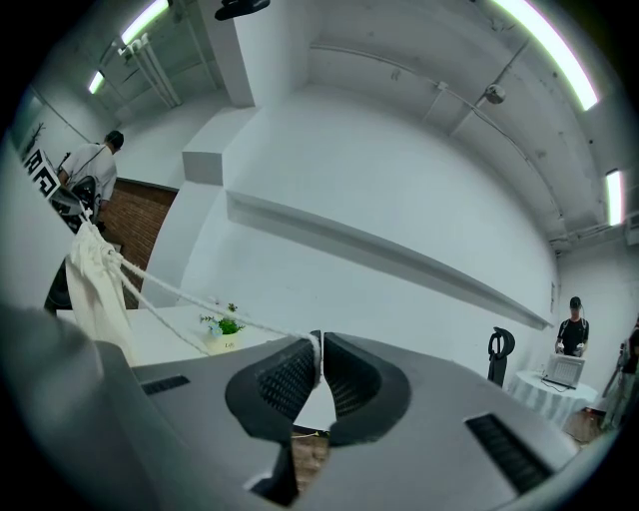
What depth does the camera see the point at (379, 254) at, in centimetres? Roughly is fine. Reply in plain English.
Along the camera's viewing axis, the point at (379, 254) is 98 centimeters out.
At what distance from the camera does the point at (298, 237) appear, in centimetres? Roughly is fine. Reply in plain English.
The photo places the point at (298, 237) at a depth of 98 centimeters.
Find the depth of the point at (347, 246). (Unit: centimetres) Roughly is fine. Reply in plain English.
The camera is separated from the point at (347, 246) by 98 centimeters.
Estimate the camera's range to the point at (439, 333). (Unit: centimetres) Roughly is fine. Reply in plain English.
Looking through the camera, the point at (439, 333) is about 90 centimeters away.
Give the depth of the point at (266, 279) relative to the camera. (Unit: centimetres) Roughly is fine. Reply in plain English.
The range from the camera to the point at (266, 279) is 92 centimeters.
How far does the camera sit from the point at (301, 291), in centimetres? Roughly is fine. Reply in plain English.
In camera coordinates, the point at (301, 291) has a depth of 92 centimeters.
